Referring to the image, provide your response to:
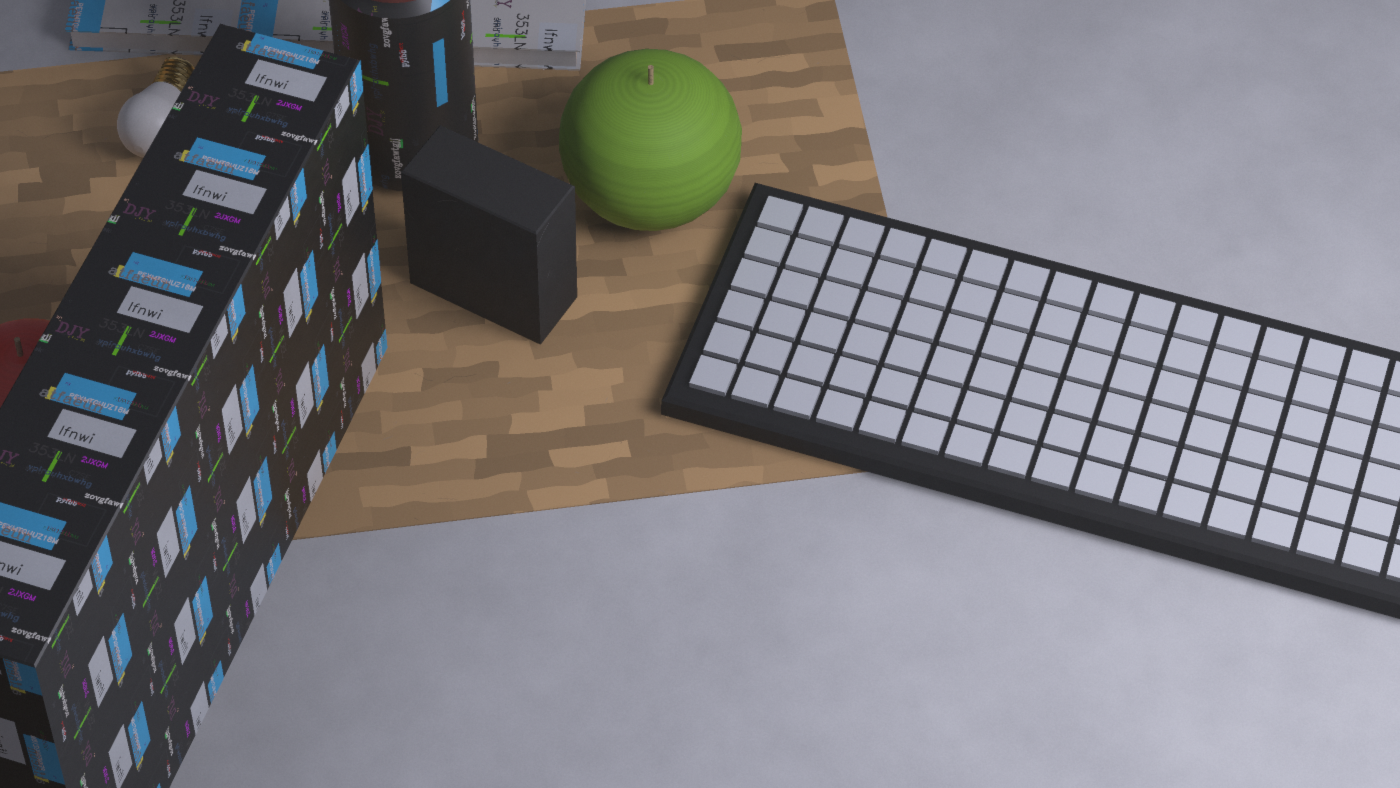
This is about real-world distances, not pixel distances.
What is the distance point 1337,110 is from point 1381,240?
7.9cm

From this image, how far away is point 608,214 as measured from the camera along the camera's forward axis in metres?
1.55

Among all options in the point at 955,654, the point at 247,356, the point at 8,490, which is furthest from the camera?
the point at 955,654

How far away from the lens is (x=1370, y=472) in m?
1.49

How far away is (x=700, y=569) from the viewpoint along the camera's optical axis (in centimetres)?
147.2

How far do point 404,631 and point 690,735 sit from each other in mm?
128

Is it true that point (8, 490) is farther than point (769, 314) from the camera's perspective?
No

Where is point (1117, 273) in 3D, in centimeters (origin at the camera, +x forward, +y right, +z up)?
(157.1, 18.6, 5.4)

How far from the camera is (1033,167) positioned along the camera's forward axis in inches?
63.32

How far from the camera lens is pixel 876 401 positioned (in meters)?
1.51

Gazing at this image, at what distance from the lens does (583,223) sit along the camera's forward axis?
158.4 cm

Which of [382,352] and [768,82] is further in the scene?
[768,82]

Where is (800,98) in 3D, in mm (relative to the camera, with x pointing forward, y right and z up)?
(1631, 47, 137)

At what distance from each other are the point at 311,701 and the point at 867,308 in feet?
0.99

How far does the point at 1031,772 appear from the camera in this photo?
55.71 inches

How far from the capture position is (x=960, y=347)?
1523 mm

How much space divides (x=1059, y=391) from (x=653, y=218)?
19.4 centimetres
